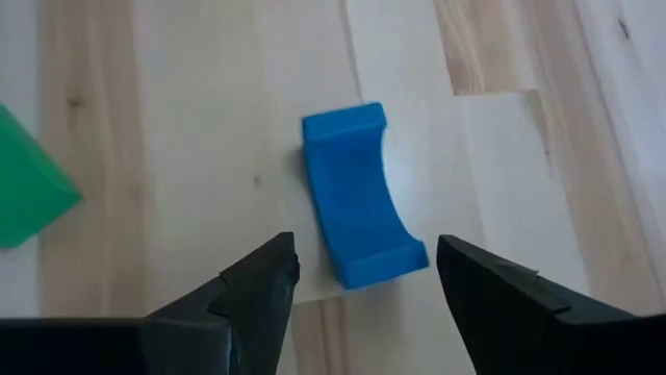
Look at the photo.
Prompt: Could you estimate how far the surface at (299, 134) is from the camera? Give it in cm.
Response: 14.6 cm

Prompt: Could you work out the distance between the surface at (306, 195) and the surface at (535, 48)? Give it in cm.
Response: 13.6 cm

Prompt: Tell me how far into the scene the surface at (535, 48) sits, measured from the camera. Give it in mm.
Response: 167 mm

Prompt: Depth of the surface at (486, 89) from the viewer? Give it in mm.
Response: 160 mm

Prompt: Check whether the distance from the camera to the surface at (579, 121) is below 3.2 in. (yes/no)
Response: no

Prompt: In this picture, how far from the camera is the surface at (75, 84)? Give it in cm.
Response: 14.0 cm

